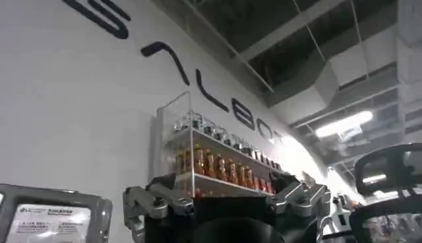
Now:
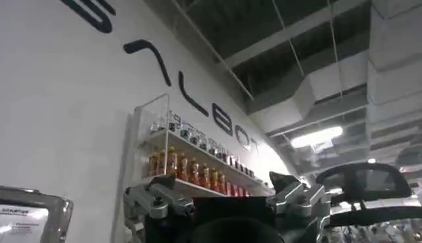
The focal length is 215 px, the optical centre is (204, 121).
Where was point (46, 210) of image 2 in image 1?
[88, 209]
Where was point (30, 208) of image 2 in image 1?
[73, 208]
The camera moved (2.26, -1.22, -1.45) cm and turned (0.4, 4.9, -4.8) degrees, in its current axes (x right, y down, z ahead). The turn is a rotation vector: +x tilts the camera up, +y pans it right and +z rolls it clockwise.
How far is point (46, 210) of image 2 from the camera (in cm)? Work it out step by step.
Match in image 1: (88, 209)
Lens distortion: small
Corrected for the turn = (88, 209) rotated by (-0.4, -4.9, 4.8) degrees = (55, 204)
Shift in x = 55 − 46 = 9 px, too small to triangulate
Depth by eye ≈ 27.3 cm
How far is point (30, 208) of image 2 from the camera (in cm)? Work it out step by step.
Match in image 1: (73, 208)
Lens distortion: small
Corrected for the turn = (73, 208) rotated by (-0.4, -4.9, 4.8) degrees = (38, 202)
Shift in x = 38 − 30 = 8 px, too small to triangulate
Depth by eye ≈ 26.1 cm
